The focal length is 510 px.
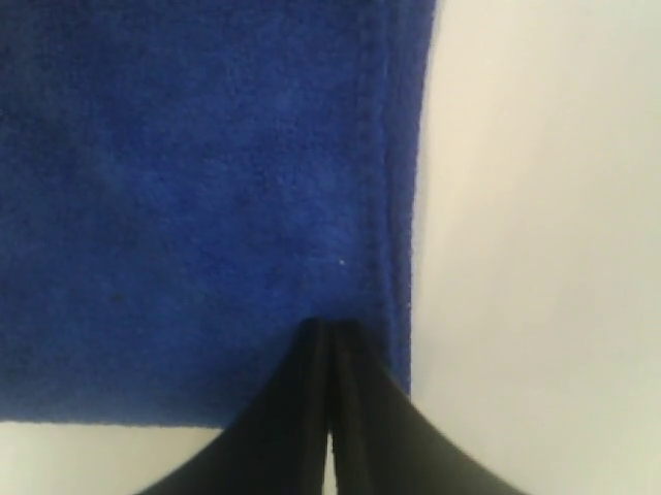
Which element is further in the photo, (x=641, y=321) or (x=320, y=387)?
(x=641, y=321)

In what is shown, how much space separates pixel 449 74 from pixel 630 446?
0.334 ft

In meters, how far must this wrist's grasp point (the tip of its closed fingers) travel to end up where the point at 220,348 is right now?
0.025

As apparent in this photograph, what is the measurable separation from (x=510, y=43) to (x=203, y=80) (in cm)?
6.6

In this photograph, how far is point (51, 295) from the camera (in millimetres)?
116

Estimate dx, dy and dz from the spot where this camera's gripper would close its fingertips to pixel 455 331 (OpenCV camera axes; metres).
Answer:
(0.031, -0.006, 0.003)

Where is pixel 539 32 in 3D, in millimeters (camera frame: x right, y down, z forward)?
(45, -42, 110)

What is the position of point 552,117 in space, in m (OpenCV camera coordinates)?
(0.049, -0.024, 0.113)

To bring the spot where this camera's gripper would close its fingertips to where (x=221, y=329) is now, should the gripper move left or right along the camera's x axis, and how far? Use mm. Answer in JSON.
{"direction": "left", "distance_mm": 25}

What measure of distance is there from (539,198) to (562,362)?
0.041 metres

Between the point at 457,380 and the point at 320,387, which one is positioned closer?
the point at 320,387

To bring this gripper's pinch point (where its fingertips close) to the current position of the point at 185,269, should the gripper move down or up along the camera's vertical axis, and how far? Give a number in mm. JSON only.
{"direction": "up", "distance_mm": 22}

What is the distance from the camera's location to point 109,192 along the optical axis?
4.39 inches

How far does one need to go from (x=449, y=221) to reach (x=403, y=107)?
0.029 meters

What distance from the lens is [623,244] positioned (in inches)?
4.67

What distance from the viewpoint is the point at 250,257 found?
115 millimetres

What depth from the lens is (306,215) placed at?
4.41 inches

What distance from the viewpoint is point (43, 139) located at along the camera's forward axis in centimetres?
10.9

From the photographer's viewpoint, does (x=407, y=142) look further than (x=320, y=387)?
Yes

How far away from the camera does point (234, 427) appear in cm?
7.4

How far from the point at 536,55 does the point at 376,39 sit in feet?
0.118

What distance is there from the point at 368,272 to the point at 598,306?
56 mm

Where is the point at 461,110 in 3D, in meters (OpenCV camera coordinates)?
(0.029, -0.026, 0.113)

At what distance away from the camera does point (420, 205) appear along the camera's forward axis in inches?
4.61

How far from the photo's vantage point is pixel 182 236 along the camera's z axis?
0.114 meters
